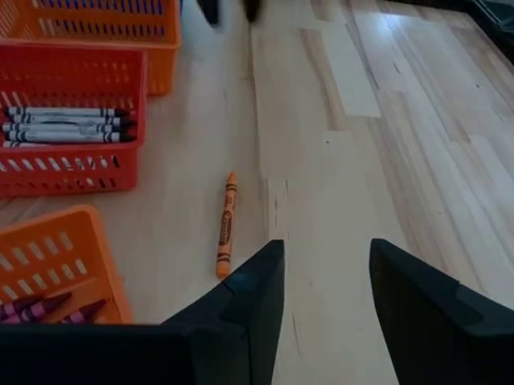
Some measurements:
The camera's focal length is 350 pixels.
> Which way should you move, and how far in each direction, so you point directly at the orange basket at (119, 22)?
Left: 18.5 cm; up: 9.5 cm
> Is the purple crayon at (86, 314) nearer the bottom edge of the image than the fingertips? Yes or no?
Yes
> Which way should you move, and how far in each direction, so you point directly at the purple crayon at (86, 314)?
Left: 12.7 cm; down: 7.7 cm
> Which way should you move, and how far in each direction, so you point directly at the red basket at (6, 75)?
Left: 22.5 cm; up: 4.8 cm
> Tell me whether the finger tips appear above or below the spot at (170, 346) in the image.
Above
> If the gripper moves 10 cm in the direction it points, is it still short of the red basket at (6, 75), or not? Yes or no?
Yes
